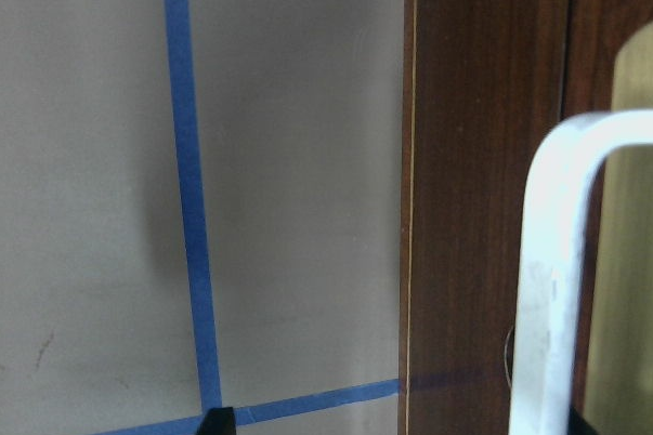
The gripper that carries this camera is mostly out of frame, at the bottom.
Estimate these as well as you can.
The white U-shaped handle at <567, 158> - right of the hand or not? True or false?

true

